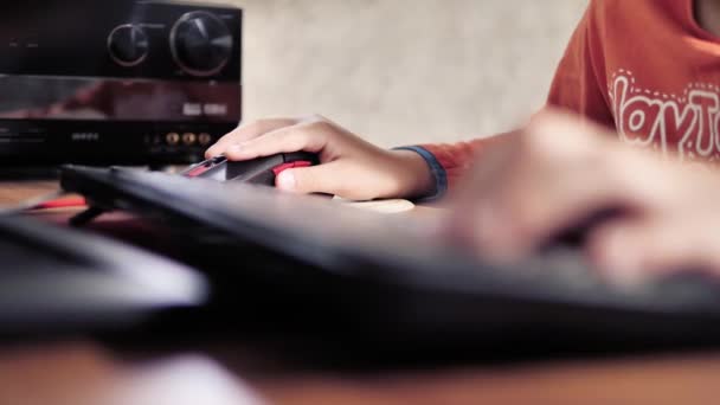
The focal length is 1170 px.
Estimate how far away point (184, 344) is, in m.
0.44
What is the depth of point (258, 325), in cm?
45.4
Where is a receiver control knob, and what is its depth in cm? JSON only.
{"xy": [201, 44], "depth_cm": 110.0}
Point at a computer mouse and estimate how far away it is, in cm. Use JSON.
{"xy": [251, 168], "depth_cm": 76.7}
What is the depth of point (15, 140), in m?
1.02
